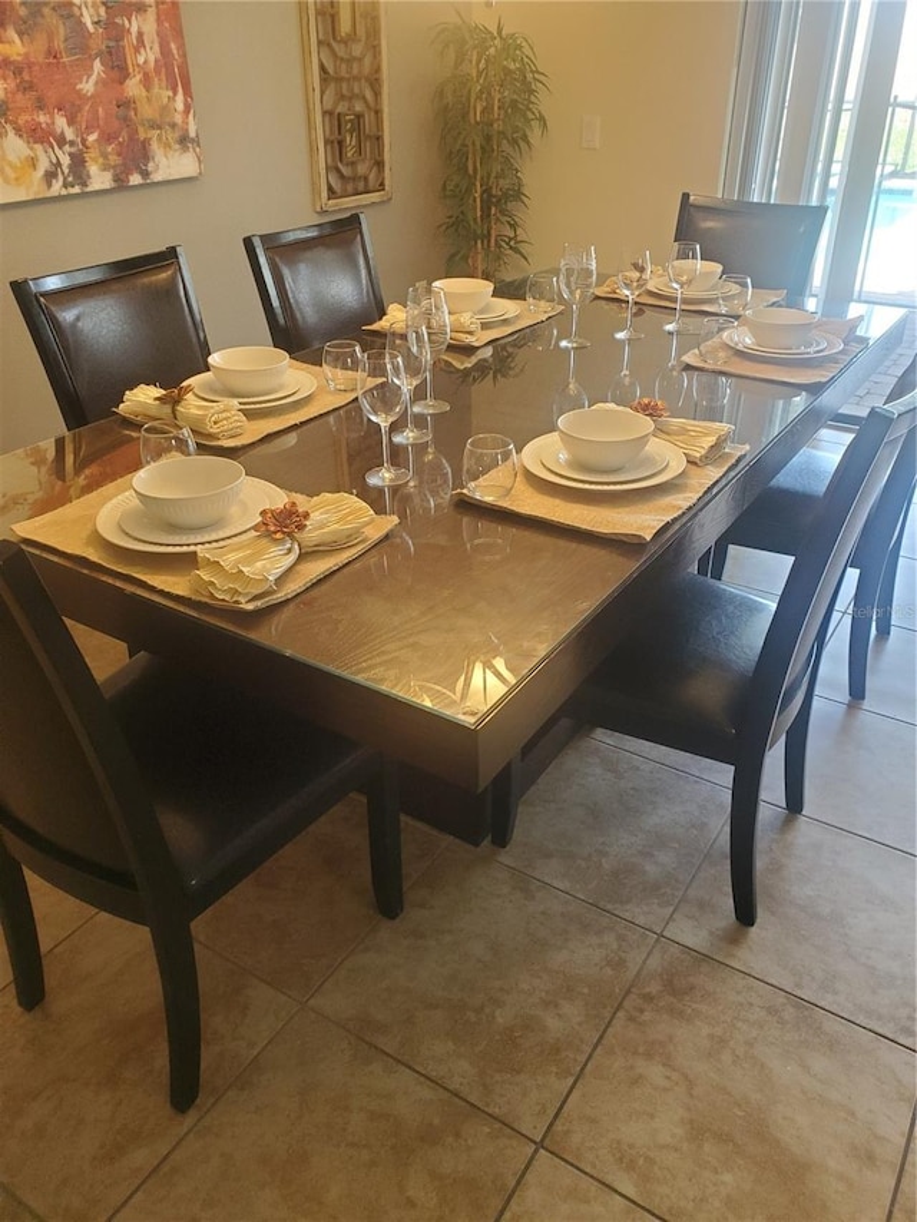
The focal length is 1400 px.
more distant: the placemat at pixel <179, 565> or the folded napkin at pixel <184, 411> = folded napkin
the white plate at pixel <175, 536> span (meters) = 0.27
max-extent winner the placemat at pixel <179, 565> vs the folded napkin at pixel <184, 411> = placemat
the wine glass at pixel <383, 407> width, estimated (meters) = 0.07
